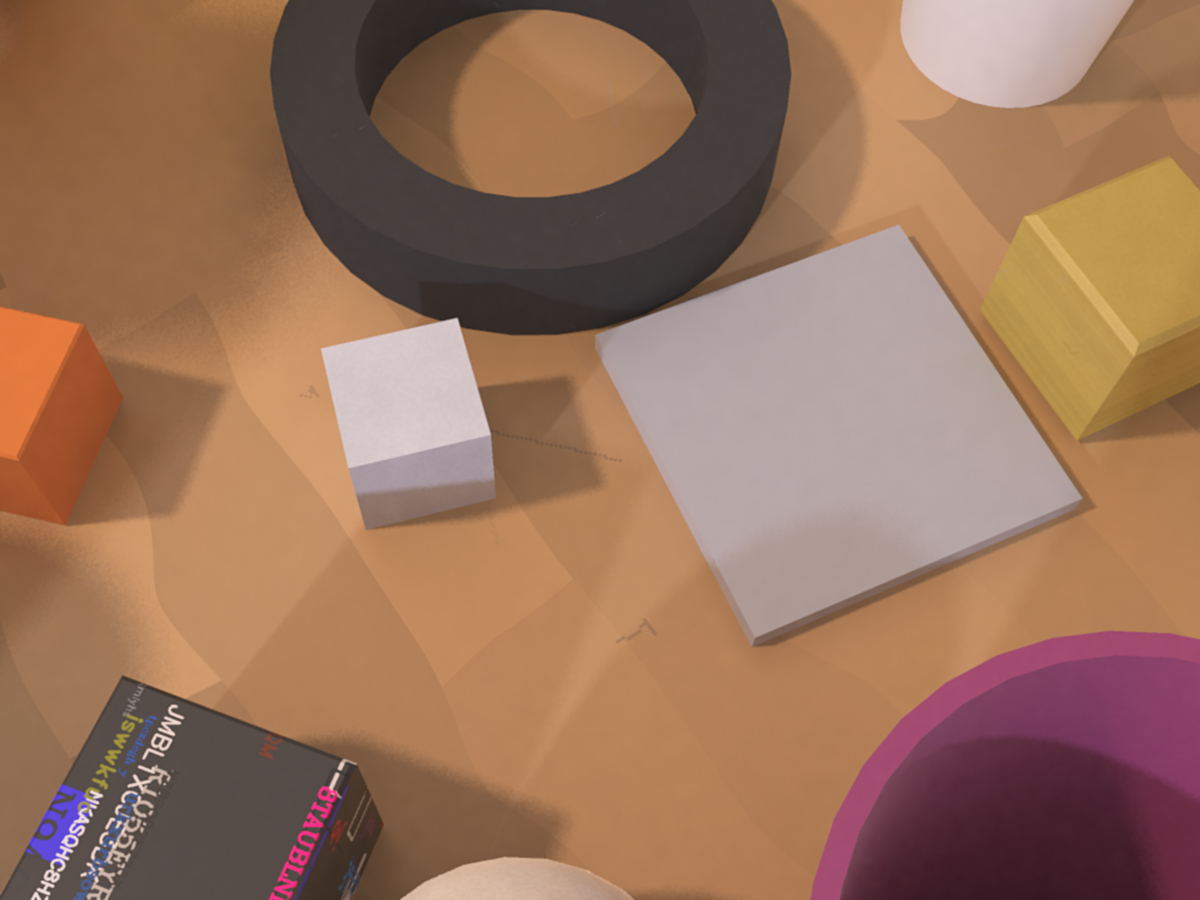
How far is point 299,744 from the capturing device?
0.22 metres

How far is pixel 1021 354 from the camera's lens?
0.29 metres

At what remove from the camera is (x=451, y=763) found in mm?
255

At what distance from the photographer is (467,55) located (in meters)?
0.34

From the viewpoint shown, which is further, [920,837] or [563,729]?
[563,729]

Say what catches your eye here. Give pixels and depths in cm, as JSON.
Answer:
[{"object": "block", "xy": [1106, 297], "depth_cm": 26.5}]

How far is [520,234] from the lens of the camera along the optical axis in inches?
11.09

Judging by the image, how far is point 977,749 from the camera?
0.585 feet

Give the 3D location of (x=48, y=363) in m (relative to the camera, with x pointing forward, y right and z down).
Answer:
(0.260, -0.101, -0.016)

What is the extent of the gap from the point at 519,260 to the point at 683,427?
4.7cm

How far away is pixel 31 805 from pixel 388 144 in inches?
5.67

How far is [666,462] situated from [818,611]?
42 millimetres

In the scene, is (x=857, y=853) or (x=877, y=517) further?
(x=877, y=517)

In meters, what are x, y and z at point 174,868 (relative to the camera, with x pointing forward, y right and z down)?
(0.206, -0.062, 0.061)

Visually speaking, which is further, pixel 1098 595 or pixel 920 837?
pixel 1098 595

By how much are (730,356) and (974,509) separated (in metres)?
0.06

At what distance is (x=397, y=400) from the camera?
260 mm

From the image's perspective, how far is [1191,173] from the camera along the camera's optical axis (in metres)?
0.33
